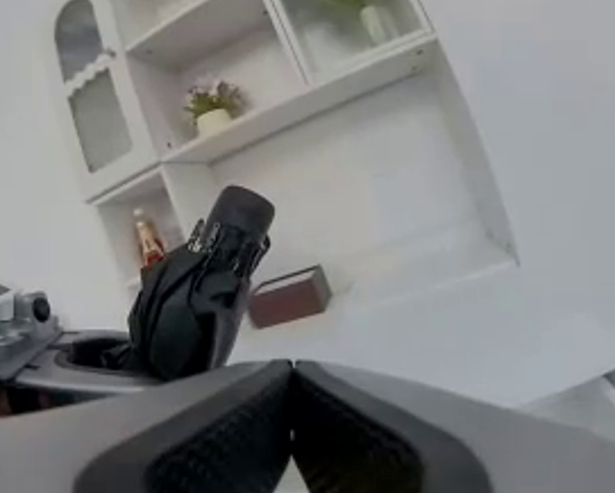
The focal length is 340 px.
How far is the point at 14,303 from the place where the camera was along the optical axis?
0.191 m

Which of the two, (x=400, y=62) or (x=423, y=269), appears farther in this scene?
(x=423, y=269)

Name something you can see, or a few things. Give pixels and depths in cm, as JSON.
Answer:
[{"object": "umbrella", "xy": [196, 282], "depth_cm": 19.1}]

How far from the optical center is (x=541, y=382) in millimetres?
379

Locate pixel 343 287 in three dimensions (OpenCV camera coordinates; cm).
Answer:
(10.4, 11.9, 99.1)

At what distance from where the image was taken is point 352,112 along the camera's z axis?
2.935 ft

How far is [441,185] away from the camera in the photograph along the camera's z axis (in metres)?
0.887

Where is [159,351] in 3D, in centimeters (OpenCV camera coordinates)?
(-8.1, 5.9, 18.0)

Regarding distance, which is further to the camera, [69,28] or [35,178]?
[35,178]

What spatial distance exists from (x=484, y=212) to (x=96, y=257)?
4.342ft

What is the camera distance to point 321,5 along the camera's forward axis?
79.0cm

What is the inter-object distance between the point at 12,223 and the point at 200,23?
133.8 cm

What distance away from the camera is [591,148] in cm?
76.0

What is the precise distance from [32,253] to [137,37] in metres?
1.114

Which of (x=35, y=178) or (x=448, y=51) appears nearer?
(x=448, y=51)

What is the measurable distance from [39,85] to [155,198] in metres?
0.831

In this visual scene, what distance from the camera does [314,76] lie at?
26.42 inches

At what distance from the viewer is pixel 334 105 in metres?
0.886
